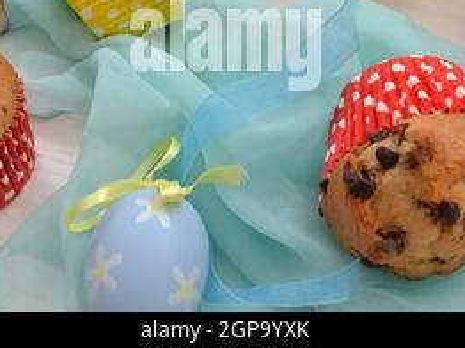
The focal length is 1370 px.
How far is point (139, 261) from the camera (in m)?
0.46
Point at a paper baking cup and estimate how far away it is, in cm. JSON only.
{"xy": [405, 102], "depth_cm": 48.5}
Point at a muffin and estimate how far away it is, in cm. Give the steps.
Pixel: (421, 167)
Opposite edges: (417, 57), (421, 277)
Size in the image = sqrt((421 - 417)^2 + (277 - 57)^2) = 220 px
Actual size ≈ 7.5 cm
Distance from the camera = focal length * actual size / size in the image = 1370 * 7.5 / 220 = 46.7 cm
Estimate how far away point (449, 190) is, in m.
0.46
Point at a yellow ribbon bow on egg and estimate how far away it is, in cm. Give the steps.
Pixel: (148, 181)
Opposite edges: (64, 213), (238, 166)
Size in the image = sqrt((238 - 64)^2 + (213 - 166)^2) = 180 px
Actual size ≈ 6.4 cm
Distance from the camera = focal length * actual size / size in the image = 1370 * 6.4 / 180 = 48.7 cm
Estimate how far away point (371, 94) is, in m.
0.49
